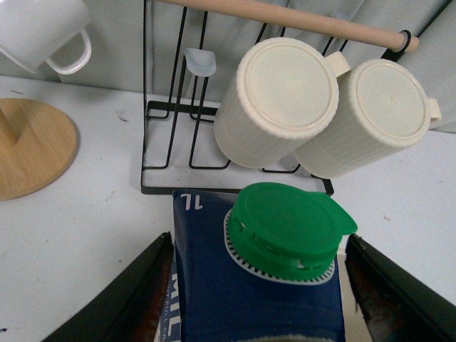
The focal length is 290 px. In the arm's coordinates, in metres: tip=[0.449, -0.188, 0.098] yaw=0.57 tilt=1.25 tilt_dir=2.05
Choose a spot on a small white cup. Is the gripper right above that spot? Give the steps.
Small white cup: at (39, 32)
Where the gripper would land: (252, 235)
Error right in the image: about -0.139 m
Error up in the image: about 0.156 m
Image right, in the arm's axes = (cos(yaw), sin(yaw)) = (cos(0.57), sin(0.57)) = (0.842, 0.540)
Image up, in the arm's axes = (-sin(yaw), cos(yaw)) = (-0.540, 0.842)
Move = error right * image right + error up * image up = -0.139 * (0.842, 0.540) + 0.156 * (-0.540, 0.842) = (-0.201, 0.056) m
New position = tip + move = (0.449, -0.188) + (-0.201, 0.056) = (0.248, -0.132) m
Distance to move = sqrt((-0.201)^2 + 0.056^2) = 0.209 m
Lined up (within 0.02 m)? 0.209 >= 0.02, so no
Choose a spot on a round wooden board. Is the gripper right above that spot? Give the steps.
Round wooden board: at (28, 146)
Where the gripper would land: (252, 235)
Error right in the image: about -0.169 m
Error up in the image: about 0.150 m
Image right, in the arm's axes = (cos(yaw), sin(yaw)) = (cos(0.57), sin(0.57)) = (0.842, 0.540)
Image up, in the arm's axes = (-sin(yaw), cos(yaw)) = (-0.540, 0.842)
Move = error right * image right + error up * image up = -0.169 * (0.842, 0.540) + 0.150 * (-0.540, 0.842) = (-0.223, 0.035) m
New position = tip + move = (0.449, -0.188) + (-0.223, 0.035) = (0.226, -0.153) m
Distance to move = sqrt((-0.223)^2 + 0.035^2) = 0.226 m
Lined up (within 0.02 m)? 0.226 >= 0.02, so no
